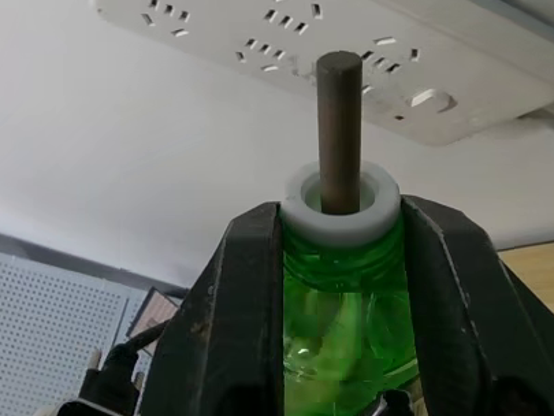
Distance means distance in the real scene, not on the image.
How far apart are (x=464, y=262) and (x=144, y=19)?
180mm

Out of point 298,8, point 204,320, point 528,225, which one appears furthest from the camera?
point 528,225

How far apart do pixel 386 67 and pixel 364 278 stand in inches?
5.01

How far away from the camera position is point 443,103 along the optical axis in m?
0.216

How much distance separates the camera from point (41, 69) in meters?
0.368

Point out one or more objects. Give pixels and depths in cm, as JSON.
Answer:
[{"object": "sockets", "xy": [275, 13], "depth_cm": 18.6}]

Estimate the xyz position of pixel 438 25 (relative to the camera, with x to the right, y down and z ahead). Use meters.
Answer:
(0.055, -0.061, 0.173)

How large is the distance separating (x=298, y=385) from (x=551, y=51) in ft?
0.496

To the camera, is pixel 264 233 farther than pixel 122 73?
No

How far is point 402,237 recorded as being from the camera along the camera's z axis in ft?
0.309

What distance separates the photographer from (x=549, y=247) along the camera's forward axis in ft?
1.329

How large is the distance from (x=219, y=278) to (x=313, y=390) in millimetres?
45

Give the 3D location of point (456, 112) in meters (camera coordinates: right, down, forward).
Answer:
(0.076, -0.040, 0.220)

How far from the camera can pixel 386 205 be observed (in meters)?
0.093

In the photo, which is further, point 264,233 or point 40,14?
point 40,14

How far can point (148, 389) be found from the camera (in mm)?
65

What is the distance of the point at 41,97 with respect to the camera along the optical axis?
0.416 meters

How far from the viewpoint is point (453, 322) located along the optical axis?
0.070 meters
